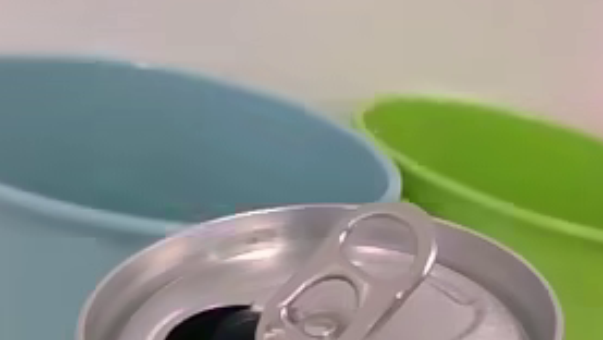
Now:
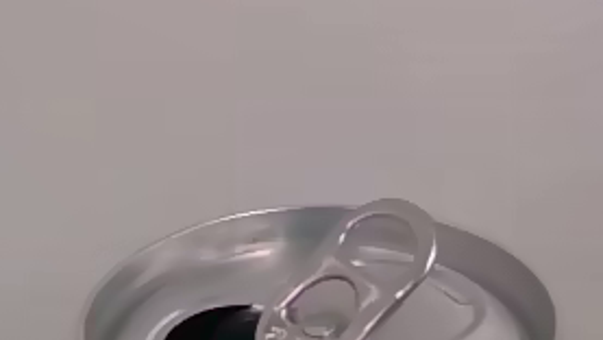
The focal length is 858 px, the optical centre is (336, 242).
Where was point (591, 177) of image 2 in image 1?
out of view
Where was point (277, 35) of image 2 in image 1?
out of view
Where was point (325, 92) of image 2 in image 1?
out of view
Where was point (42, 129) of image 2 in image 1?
out of view
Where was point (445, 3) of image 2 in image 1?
out of view
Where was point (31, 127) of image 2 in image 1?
out of view
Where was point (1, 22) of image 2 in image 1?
out of view
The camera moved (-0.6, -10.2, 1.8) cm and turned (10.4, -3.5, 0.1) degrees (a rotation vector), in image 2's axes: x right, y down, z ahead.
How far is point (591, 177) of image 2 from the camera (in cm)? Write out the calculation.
In image 1: out of view, so can't triangulate
Depth by eye ≈ 36.5 cm
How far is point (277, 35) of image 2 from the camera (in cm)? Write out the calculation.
In image 1: out of view, so can't triangulate
Depth by eye ≈ 30.5 cm
